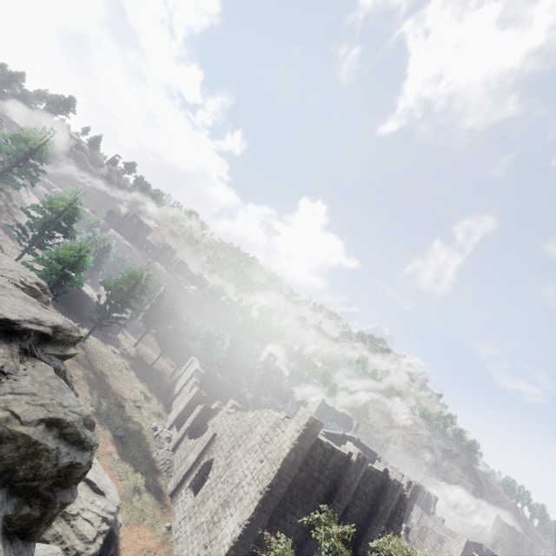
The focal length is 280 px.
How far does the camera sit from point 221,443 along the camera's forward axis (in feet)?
76.5

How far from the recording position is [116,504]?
1527cm

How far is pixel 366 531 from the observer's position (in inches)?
768

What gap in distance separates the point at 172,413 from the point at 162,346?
53.6 feet

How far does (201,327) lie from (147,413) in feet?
78.6

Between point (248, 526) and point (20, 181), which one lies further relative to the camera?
point (20, 181)

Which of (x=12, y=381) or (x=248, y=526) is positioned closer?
(x=12, y=381)

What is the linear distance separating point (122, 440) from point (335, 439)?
20.9 m

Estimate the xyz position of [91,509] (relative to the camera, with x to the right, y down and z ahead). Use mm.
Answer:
(-9541, 11855, 14234)

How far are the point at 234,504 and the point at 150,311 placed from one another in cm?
3842

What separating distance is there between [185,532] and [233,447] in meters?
5.87

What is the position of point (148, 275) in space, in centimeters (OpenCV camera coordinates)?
(-1631, -27, 3516)

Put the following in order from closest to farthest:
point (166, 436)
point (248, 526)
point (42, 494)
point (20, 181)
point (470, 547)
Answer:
point (42, 494) → point (248, 526) → point (166, 436) → point (470, 547) → point (20, 181)

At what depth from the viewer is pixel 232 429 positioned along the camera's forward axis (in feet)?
76.8

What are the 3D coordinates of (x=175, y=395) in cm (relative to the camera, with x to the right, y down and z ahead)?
(-1383, 1595, 3766)

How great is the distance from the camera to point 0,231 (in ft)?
121

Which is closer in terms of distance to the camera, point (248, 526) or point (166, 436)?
point (248, 526)

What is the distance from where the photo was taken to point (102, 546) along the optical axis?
14.5 m

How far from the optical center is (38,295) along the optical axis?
516 inches

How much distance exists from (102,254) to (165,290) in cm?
1447

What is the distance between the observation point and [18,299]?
8703mm

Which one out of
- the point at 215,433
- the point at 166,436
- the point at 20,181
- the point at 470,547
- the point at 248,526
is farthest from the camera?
the point at 20,181

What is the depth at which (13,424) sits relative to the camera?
536 cm
